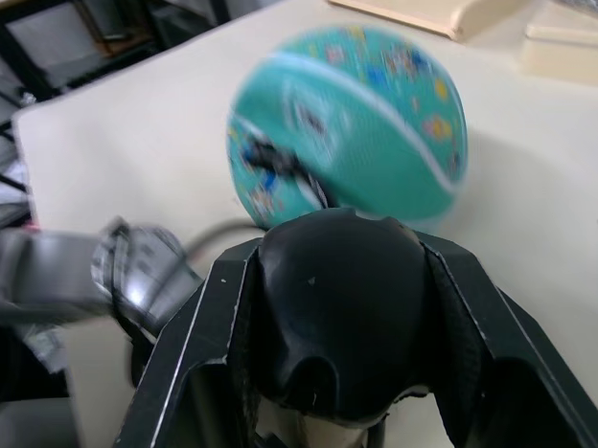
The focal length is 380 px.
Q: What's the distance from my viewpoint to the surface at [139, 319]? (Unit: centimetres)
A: Approximately 23.7cm
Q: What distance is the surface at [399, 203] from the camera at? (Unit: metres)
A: Approximately 0.245m
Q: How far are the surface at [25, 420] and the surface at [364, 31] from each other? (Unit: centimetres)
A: Approximately 49.0cm
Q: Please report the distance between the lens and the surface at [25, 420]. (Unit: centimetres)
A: Approximately 38.7cm
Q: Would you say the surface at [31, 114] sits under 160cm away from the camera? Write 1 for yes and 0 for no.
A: 1
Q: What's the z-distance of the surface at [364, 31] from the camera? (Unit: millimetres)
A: Approximately 246mm
